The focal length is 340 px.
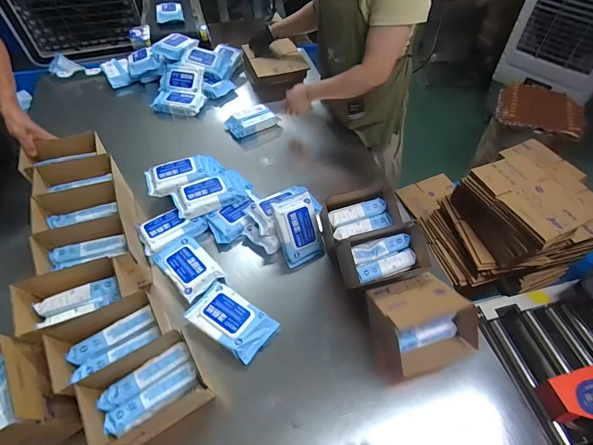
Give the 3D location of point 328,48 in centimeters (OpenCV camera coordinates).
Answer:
(11.4, -61.2, 118.9)

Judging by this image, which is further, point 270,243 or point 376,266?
point 270,243

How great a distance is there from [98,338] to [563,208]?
113.1cm

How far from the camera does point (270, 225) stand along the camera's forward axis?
88.8 centimetres

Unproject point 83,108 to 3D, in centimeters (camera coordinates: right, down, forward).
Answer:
(-131.8, -71.3, 227.7)

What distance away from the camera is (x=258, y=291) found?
85.1cm

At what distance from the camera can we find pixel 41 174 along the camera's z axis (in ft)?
3.083

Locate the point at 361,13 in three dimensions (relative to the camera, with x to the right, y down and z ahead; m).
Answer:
(0.196, -0.621, 0.996)

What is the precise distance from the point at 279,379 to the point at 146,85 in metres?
1.404

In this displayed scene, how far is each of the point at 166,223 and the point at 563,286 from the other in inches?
45.09

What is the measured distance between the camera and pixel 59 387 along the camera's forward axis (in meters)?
0.589

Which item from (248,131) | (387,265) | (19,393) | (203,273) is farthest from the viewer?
(248,131)

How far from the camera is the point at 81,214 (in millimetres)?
865

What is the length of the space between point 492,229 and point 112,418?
936 millimetres

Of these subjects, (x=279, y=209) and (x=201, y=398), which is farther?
(x=279, y=209)

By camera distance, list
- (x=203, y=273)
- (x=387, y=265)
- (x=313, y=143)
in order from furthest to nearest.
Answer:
(x=313, y=143) > (x=203, y=273) > (x=387, y=265)

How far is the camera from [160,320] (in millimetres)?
797

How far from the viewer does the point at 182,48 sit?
5.102ft

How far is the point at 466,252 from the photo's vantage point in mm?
960

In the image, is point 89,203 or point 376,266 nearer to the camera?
point 376,266

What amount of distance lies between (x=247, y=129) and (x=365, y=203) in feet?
2.054

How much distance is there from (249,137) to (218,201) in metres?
0.428

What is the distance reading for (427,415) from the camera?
66.8 cm
